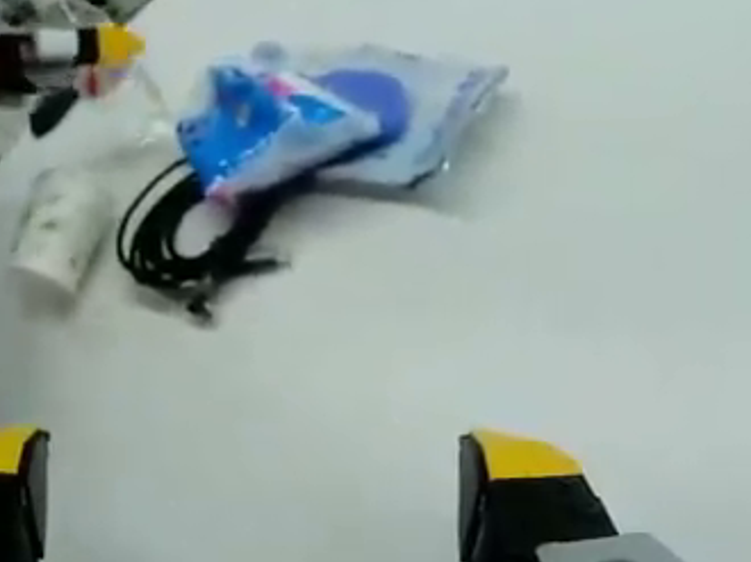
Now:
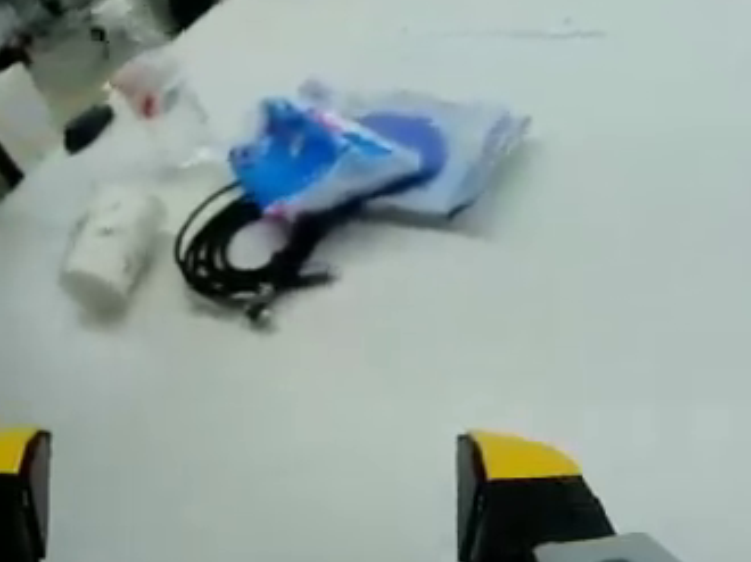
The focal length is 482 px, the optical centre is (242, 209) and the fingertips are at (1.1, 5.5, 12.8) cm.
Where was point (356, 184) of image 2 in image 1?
[302, 155]
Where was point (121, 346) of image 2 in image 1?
[74, 343]
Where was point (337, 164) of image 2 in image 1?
[279, 136]
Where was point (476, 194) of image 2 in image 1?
[441, 160]
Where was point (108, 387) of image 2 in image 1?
[60, 389]
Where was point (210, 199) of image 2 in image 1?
[155, 180]
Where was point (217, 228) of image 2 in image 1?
[163, 213]
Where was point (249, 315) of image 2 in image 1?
[190, 308]
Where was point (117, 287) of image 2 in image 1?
[62, 283]
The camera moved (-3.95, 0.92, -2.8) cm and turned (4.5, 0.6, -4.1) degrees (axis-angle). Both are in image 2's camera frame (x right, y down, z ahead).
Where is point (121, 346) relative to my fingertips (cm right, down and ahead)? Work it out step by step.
In image 1: (74, 343)
Lens distortion: too large to triangulate
Estimated depth: about 32.0 cm
Right of the camera: about -8.5 cm
Down from the camera: about 9.6 cm
Offset = (right, down, depth) - fingertips = (-8.5, 9.6, 32.0) - (1.1, 5.5, 12.8) = (-9.6, 4.1, 19.2) cm
Between the fingers? no
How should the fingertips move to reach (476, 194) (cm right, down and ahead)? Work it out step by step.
In image 1: (441, 160)
Lens distortion: too large to triangulate
Estimated depth: about 26.0 cm
Right of the camera: about 13.8 cm
Down from the camera: about -0.9 cm
Offset = (right, down, depth) - fingertips = (13.8, -0.9, 26.0) - (1.1, 5.5, 12.8) = (12.7, -6.4, 13.2) cm
Between the fingers? no
